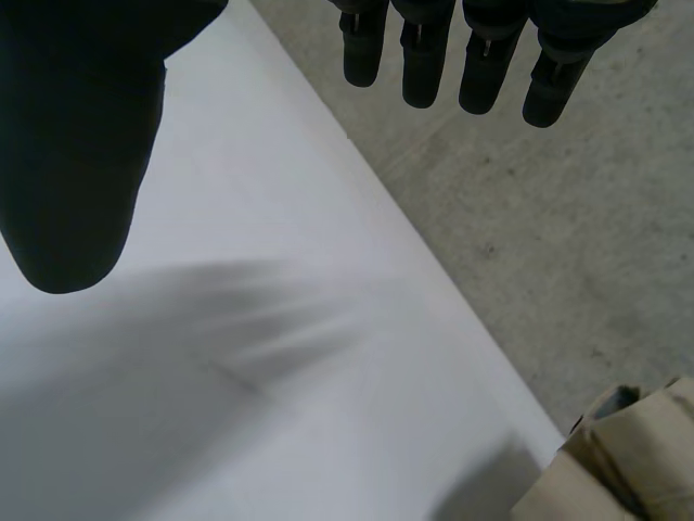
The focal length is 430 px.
Note to self: check how much farther pixel [476, 240] is from the camera than pixel [223, 345]. In cm, please. Format: JSON Answer: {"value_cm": 43.1}
Note to self: check how much farther pixel [319, 137] is from the camera than pixel [463, 417]. In cm, please. Format: JSON Answer: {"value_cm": 21.9}
Note to self: check how much farther pixel [458, 267] is from the camera than pixel [657, 228]. In cm, please. Format: JSON Answer: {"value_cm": 12.4}
How far does pixel [643, 49] lie from the point of view of this shot in cm? Format: JSON Answer: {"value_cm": 54.9}
Between pixel [643, 49] and pixel [657, 228], what's the distance in cm? Format: JSON Answer: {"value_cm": 23.3}
Please compute the straight-line distance between pixel [463, 417] and pixel [476, 240]. In cm, please. Format: JSON Answer: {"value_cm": 33.2}
